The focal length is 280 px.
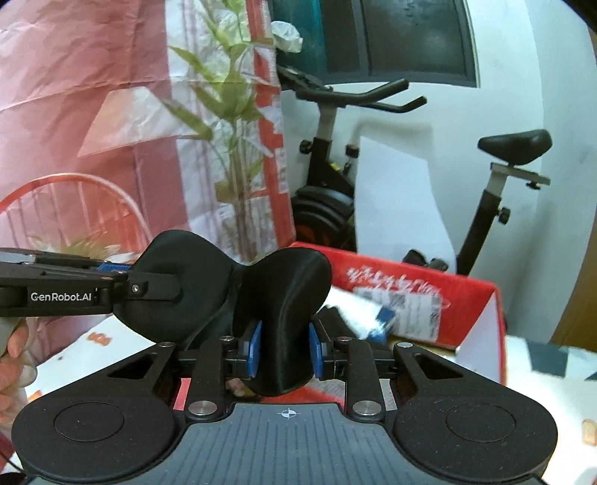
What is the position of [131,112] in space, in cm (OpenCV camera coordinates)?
(-30.3, -28.8, 42.6)

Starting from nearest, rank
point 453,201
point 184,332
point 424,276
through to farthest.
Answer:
point 184,332, point 424,276, point 453,201

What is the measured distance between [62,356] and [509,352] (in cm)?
78.7

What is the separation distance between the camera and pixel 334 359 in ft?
0.317

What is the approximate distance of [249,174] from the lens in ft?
2.442

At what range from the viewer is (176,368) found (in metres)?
0.087

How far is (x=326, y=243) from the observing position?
1.014m

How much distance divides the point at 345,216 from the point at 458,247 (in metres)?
0.515

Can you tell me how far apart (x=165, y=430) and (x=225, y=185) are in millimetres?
691

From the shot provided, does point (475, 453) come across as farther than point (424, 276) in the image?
No

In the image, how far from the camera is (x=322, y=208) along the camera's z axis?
971 mm

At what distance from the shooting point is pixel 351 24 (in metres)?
0.953

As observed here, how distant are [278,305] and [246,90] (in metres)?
0.712

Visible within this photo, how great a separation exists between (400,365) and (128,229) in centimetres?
55.3

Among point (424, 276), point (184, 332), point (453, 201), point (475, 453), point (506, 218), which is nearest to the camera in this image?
point (475, 453)

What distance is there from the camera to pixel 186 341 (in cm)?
17.8

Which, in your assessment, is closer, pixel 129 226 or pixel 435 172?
pixel 129 226

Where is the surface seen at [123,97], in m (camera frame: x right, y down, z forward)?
(-0.315, -0.312, 0.399)

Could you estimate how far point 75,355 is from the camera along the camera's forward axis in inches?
14.93

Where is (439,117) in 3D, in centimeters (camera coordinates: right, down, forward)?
(58.2, -54.3, 84.5)

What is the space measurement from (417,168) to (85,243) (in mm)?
1039

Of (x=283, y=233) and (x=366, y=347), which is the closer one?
(x=366, y=347)

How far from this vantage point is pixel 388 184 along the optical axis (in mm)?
866
